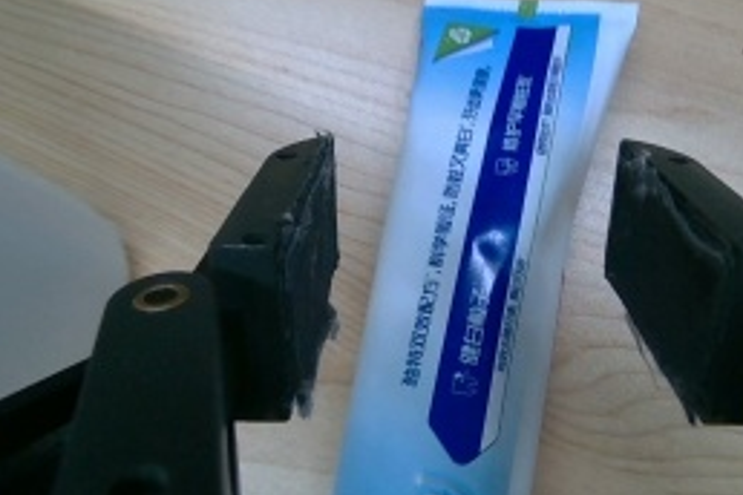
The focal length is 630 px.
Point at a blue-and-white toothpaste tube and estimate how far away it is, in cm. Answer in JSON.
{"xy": [522, 58], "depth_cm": 16.0}
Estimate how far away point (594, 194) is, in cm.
16.6
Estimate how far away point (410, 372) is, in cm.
12.4
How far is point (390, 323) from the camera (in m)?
0.130
